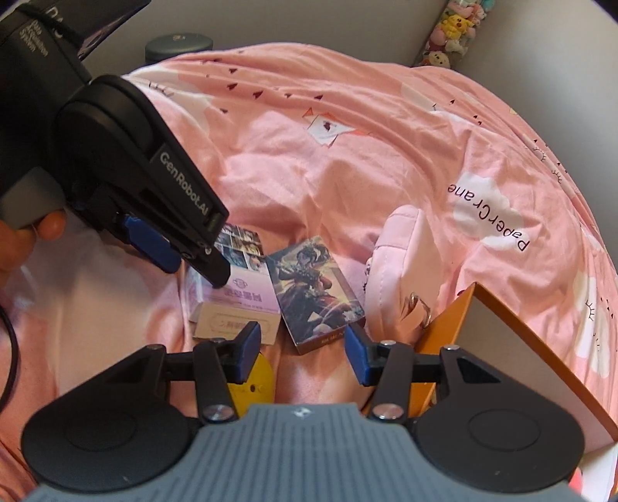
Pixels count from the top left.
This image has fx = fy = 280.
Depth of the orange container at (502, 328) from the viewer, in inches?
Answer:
Somewhere near 7.1 inches.
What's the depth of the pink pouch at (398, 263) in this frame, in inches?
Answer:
Depth: 8.1 inches.
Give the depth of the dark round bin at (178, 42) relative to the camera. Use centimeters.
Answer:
I'd estimate 71.6 centimeters.
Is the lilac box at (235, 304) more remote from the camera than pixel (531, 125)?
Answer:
no
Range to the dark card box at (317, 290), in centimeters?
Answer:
Roughly 22.6 centimeters.
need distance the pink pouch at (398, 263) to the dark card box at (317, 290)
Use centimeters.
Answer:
Best guess: 6.6 centimeters.
